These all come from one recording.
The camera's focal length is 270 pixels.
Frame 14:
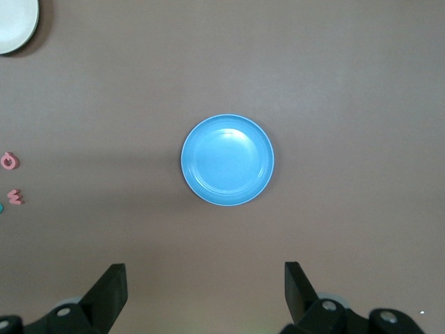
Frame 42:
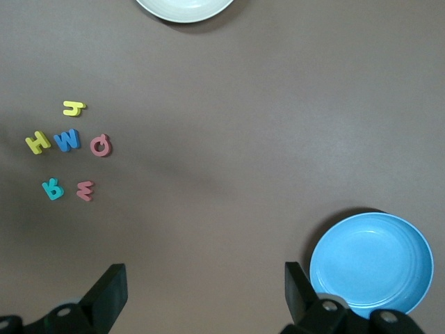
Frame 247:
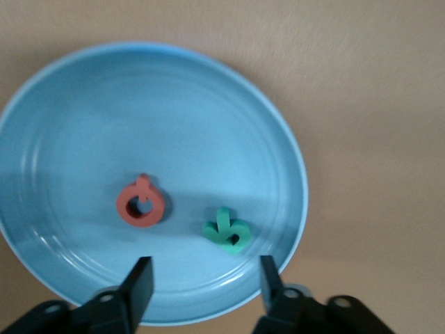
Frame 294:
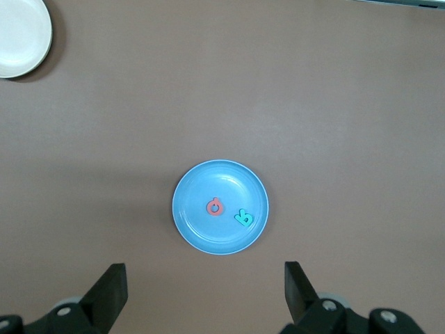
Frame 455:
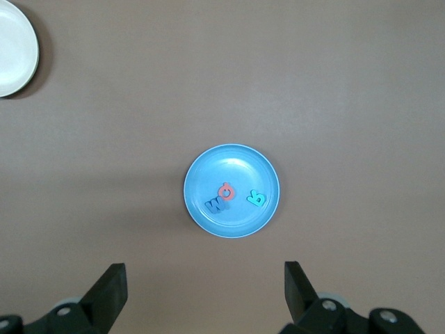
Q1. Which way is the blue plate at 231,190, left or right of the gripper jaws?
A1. right

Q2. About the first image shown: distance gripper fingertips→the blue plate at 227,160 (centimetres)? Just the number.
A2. 43.3

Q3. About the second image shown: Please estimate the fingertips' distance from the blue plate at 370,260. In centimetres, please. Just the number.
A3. 40.3

